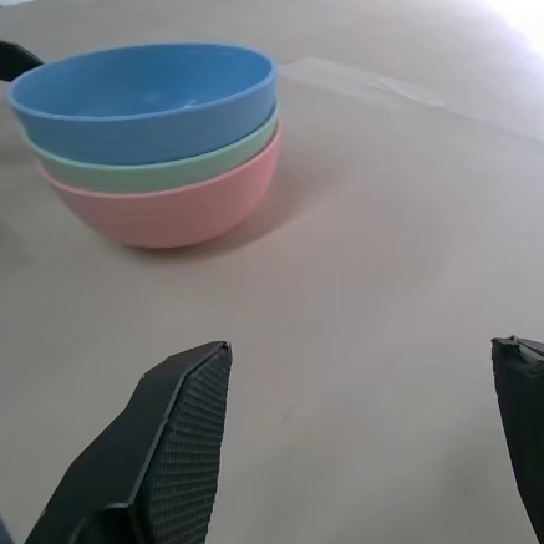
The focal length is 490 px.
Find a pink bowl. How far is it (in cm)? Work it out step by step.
Position in the image: (179, 217)
Edges: (72, 210), (271, 179)
Span in pixels = sqrt((271 - 72)^2 + (210 - 179)^2) = 201 px
True span: about 10.6 cm
Depth = focal length * true span / span in pixels = 490 * 10.6 / 201 = 25.8 cm
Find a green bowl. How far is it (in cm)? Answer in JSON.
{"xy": [166, 174], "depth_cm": 23.0}
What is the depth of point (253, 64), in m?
0.282
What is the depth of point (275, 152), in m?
0.275
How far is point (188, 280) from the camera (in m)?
0.257
